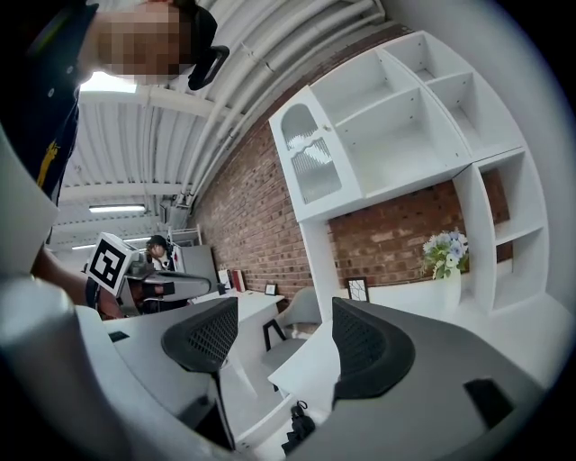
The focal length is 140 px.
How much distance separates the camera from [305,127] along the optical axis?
1.744 feet

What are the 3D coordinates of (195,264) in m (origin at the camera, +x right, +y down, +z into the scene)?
(-1.422, 0.500, 1.912)

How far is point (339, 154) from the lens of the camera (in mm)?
450

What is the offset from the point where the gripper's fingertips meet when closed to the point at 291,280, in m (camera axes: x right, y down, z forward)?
(0.052, 0.343, 0.991)

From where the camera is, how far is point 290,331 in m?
1.133

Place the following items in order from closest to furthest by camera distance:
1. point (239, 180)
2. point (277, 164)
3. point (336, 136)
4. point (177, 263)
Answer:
1. point (336, 136)
2. point (277, 164)
3. point (239, 180)
4. point (177, 263)

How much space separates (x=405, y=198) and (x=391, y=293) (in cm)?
48.3

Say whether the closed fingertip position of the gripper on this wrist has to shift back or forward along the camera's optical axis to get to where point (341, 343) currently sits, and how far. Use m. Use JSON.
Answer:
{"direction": "back", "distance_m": 0.037}

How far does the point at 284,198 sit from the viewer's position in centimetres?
106.2

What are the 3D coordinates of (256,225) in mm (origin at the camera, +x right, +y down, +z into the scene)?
(-283, -70, 1329)

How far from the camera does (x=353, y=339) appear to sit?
0.061 meters

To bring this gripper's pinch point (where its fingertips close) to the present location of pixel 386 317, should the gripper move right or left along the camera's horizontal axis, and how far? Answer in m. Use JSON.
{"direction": "right", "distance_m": 0.054}

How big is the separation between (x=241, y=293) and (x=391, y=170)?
5.519ft

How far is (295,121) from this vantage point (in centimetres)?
56.1

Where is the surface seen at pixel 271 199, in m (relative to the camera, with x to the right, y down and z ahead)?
(-0.125, -0.289, 1.163)

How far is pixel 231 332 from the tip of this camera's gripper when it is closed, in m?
0.044

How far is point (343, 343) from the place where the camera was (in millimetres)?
69

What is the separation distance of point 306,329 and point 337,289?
60.7cm

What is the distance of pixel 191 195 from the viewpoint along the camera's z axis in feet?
7.192

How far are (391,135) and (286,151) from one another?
53.4 centimetres

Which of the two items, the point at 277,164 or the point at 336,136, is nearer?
the point at 336,136

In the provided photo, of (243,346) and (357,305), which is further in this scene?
(243,346)

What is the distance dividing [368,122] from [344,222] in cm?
53.1

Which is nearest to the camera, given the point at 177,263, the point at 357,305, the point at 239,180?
the point at 357,305

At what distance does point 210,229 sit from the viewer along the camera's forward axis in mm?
2226

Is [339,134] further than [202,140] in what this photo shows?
No

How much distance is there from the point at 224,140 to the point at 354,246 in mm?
1731
